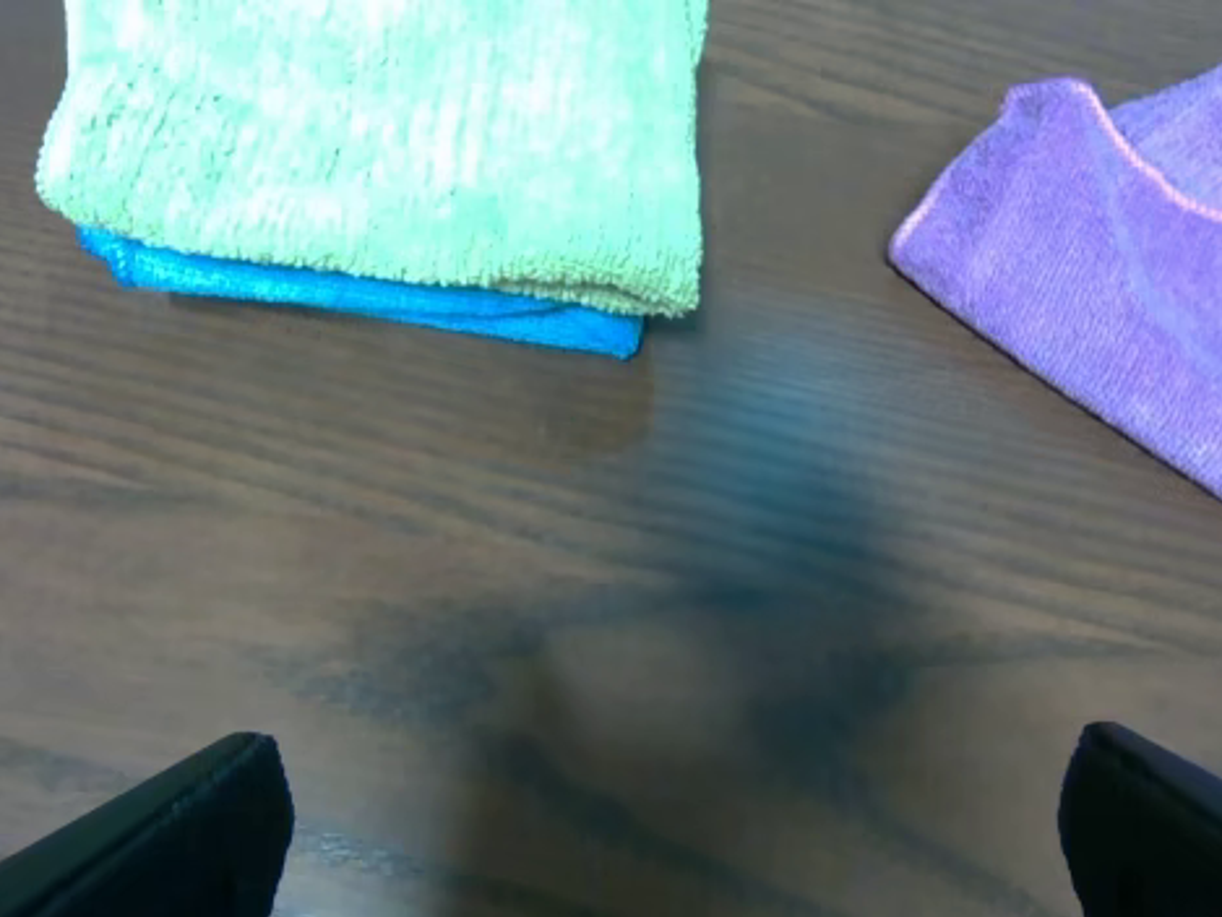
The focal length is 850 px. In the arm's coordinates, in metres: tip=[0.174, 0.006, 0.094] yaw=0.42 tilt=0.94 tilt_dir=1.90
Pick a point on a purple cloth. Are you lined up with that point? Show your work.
Purple cloth: at (1207, 246)
Spot straight below the gripper: (591, 838)
Offset right in the picture ≈ 0.187 m
Offset up in the picture ≈ 0.177 m
Picture right, in the arm's axes = (cos(yaw), sin(yaw)) = (cos(0.42), sin(0.42)) = (0.913, 0.408)
Picture up, in the arm's axes = (-sin(yaw), cos(yaw)) = (-0.408, 0.913)
Move = offset right × picture right + offset up × picture up = 0.187 × (0.913, 0.408) + 0.177 × (-0.408, 0.913) = (0.099, 0.238) m
Goal = tip + move = (0.174, 0.006) + (0.099, 0.238) = (0.273, 0.244) m
Distance to move = √(0.099² + 0.238²) = 0.258 m
Lined up (within 0.02 m)? 0.258 ≥ 0.02, so no
